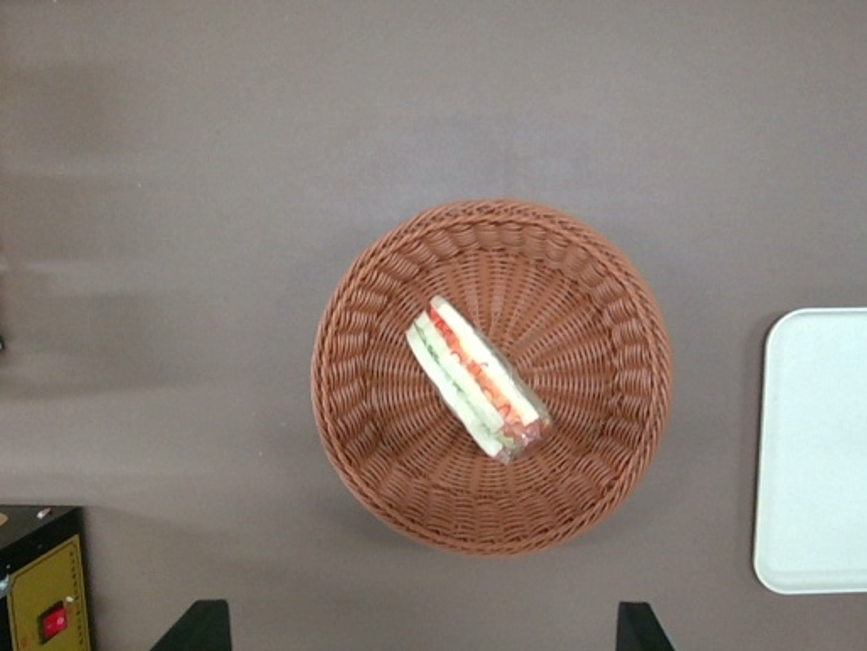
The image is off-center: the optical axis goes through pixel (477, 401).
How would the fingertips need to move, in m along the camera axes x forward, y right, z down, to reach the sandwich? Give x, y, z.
(0.327, 0.009, -0.070)
